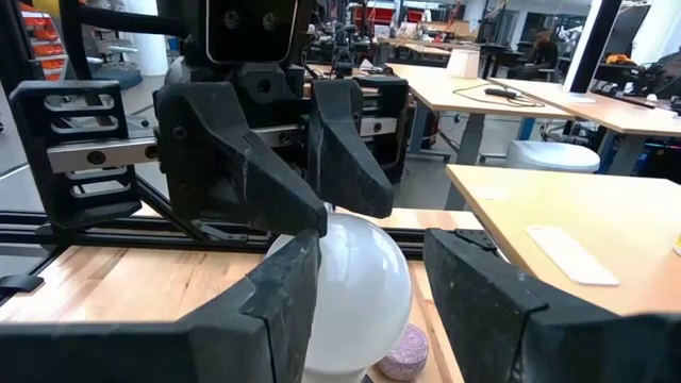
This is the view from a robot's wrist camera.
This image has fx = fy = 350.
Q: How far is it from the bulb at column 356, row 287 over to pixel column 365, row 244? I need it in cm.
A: 1.6 cm
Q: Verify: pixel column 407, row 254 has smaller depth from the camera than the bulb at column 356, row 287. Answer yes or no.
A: no
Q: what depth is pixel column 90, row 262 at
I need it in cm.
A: 52.8 cm
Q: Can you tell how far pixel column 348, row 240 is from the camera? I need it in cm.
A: 12.1 cm
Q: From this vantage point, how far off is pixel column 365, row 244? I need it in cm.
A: 12.2 cm
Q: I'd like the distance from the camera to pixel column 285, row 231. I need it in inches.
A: 4.8 in
